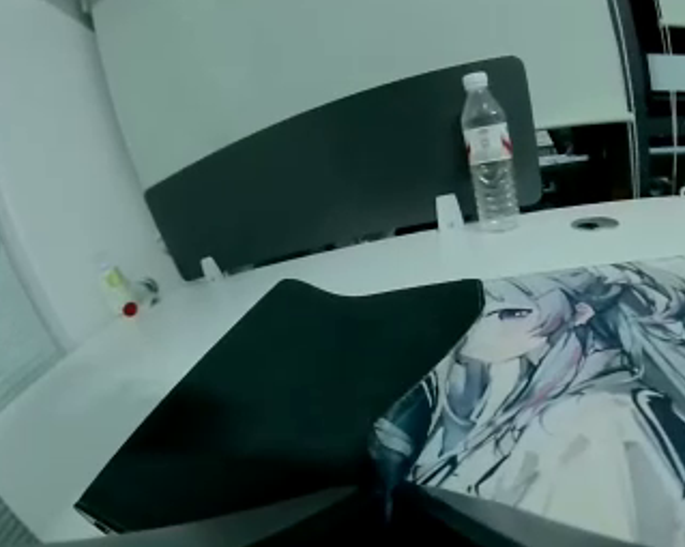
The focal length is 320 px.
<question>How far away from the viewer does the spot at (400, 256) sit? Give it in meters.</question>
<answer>0.475m</answer>
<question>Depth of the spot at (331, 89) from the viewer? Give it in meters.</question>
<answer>0.680m</answer>
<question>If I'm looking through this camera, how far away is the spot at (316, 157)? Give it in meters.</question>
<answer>0.567m</answer>
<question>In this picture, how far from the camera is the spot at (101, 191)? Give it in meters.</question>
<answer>0.847m</answer>
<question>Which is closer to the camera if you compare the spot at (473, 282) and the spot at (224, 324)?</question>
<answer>the spot at (473, 282)</answer>
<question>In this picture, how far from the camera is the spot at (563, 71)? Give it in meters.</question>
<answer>0.526m</answer>
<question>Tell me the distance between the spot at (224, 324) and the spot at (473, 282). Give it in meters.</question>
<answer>0.325m</answer>
